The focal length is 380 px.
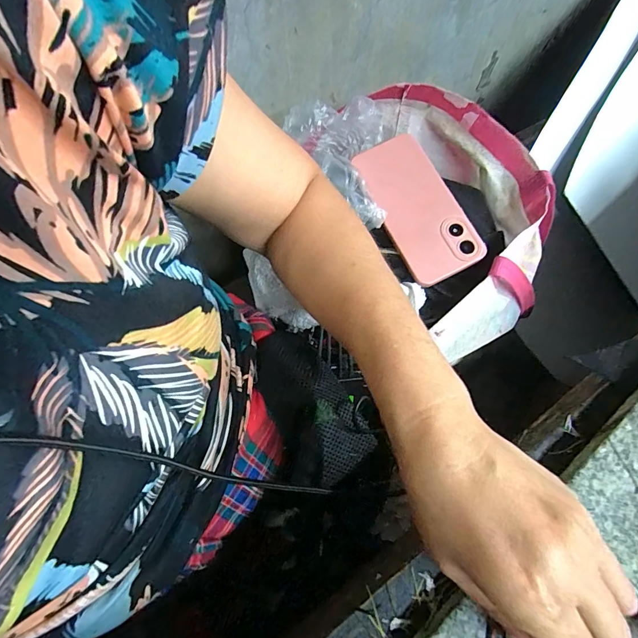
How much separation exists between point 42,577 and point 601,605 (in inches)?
10.76

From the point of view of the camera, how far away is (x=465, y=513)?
17.1 cm

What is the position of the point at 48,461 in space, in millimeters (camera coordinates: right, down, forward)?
(-131, 69, 190)

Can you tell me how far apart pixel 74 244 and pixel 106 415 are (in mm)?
100

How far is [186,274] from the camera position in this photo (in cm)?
23.4

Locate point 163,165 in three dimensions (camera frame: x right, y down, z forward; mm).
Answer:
(-76, -76, 189)

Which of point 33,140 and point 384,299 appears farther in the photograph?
point 384,299

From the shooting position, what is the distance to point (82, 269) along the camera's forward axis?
0.539 ft

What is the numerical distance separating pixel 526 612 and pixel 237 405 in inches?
9.49

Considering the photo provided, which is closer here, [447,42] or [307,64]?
[307,64]

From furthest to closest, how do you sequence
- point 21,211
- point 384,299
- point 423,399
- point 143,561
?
1. point 143,561
2. point 384,299
3. point 423,399
4. point 21,211

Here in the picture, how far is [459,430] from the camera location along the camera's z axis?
0.633 feet

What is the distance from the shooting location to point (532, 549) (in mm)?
158

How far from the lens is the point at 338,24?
1.550 ft

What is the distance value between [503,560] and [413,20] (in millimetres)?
630

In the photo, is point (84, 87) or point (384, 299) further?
point (384, 299)

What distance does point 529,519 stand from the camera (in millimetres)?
166

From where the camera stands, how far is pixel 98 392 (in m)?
0.204

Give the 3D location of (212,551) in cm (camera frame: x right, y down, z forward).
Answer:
(-9.0, 19.8, 33.0)

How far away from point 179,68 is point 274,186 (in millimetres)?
92

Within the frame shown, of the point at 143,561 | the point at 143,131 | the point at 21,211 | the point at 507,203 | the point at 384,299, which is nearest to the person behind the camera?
the point at 21,211

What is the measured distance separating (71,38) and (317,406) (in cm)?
29.8

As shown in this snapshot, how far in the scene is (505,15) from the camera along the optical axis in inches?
23.32
